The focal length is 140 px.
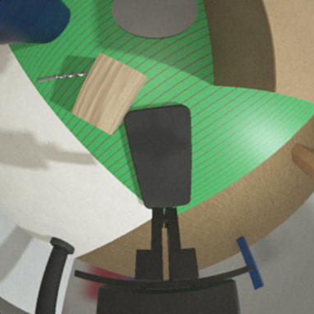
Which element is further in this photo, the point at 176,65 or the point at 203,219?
the point at 203,219

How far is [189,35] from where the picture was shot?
10.5cm

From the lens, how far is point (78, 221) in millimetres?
244

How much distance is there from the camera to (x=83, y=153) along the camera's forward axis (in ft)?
0.552

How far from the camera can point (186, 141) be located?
0.513ft

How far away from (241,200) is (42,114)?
2.125m

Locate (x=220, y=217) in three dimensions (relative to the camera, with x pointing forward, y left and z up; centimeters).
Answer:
(178.0, -94.8, -91.3)

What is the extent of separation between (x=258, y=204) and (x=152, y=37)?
246.2cm

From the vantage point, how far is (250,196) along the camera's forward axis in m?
1.608

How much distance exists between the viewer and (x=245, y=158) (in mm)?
181

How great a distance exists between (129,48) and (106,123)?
0.281 feet

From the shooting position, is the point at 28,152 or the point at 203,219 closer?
the point at 28,152

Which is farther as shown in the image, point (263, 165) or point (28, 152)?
point (263, 165)

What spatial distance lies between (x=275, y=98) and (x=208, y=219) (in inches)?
78.90

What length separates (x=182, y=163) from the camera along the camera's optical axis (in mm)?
171

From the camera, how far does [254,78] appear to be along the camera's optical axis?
66 mm

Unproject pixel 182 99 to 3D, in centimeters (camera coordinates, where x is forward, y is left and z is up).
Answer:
(14.1, -2.8, 6.3)
